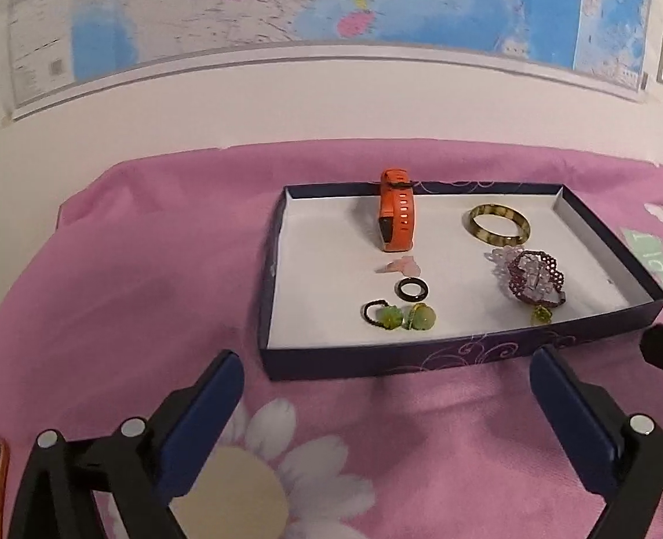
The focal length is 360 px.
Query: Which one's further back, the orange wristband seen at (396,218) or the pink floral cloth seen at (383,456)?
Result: The orange wristband.
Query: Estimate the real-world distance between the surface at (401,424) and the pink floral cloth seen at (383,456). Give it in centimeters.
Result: 2.1 centimeters.
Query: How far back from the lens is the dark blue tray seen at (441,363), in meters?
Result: 0.196 meters.
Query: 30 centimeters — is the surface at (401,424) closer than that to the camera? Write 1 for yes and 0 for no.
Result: 1
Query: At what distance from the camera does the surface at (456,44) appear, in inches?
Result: 12.5 inches.
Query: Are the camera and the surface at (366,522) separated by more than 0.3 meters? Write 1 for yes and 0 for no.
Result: 0
